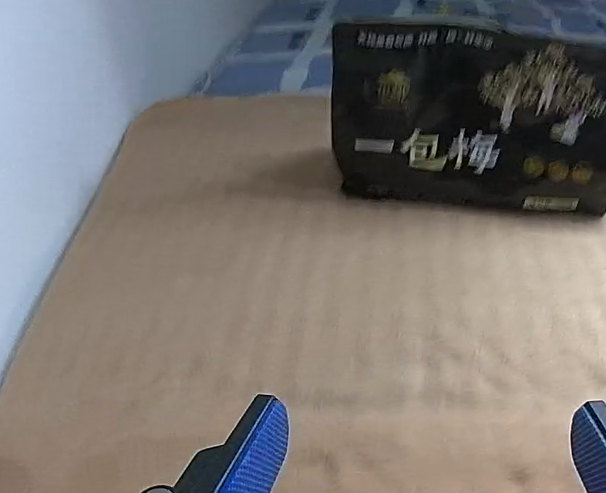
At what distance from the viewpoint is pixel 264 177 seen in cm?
42.6

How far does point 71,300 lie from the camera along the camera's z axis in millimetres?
351

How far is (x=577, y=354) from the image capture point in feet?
0.837

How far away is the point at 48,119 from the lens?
1.236ft

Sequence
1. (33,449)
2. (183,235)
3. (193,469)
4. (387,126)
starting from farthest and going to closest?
(183,235)
(387,126)
(33,449)
(193,469)

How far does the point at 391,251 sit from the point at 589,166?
16.8 centimetres

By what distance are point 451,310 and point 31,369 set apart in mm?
310

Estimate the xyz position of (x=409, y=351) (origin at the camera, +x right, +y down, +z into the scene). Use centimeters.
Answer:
(6.4, 6.4, 28.0)

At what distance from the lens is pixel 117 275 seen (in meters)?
0.362

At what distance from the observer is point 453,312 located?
0.971 feet

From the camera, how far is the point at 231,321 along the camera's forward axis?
1.037 feet

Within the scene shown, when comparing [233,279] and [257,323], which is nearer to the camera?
[257,323]

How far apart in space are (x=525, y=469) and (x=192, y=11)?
0.683 meters

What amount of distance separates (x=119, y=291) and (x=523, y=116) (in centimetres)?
33.2

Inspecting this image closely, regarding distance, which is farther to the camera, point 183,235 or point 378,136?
point 183,235

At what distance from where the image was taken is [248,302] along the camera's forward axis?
0.326m

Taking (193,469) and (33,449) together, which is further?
(33,449)

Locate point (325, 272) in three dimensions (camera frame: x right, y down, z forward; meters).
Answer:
(0.016, 0.018, 0.336)

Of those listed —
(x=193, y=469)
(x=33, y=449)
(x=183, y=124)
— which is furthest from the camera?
(x=183, y=124)

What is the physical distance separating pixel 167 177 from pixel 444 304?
290 mm

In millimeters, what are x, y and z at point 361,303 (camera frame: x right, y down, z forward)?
(39, 38, 312)

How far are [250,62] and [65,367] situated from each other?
526 mm

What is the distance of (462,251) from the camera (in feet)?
1.093
